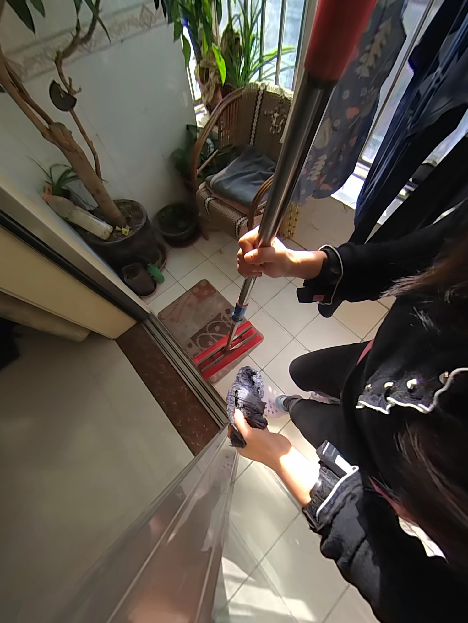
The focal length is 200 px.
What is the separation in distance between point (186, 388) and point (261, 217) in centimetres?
101.3

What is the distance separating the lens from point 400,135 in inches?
21.19

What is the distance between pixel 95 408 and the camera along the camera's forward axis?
1.08 m

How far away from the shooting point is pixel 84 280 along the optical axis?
2.767ft

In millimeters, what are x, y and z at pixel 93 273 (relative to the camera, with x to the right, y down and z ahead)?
(-587, -159, 855)

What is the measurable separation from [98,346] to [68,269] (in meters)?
0.60

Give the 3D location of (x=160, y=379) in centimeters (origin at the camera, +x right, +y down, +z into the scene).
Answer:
(-40.8, 37.8, 113.4)

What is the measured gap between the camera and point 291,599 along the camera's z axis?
75.9cm

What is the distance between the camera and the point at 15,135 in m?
0.82

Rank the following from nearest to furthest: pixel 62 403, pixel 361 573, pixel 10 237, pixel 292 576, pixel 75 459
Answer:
pixel 361 573 < pixel 10 237 < pixel 292 576 < pixel 75 459 < pixel 62 403

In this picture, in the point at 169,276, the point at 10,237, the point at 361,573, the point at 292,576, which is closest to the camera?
the point at 361,573

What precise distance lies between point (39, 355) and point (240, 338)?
3.471 ft

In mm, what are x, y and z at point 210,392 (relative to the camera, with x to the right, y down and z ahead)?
(-125, 437, 1107)

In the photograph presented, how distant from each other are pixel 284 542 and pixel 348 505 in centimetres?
89.2

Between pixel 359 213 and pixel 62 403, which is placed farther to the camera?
pixel 62 403

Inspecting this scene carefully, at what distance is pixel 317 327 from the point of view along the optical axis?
122.7 centimetres

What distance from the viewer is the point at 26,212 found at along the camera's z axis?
0.62 meters

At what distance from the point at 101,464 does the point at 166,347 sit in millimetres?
603

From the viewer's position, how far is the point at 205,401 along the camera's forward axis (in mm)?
1086

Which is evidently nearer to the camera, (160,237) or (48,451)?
(48,451)

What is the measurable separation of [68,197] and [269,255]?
1.34 m

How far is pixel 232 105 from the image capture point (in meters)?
1.04

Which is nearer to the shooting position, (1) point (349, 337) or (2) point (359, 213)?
(2) point (359, 213)
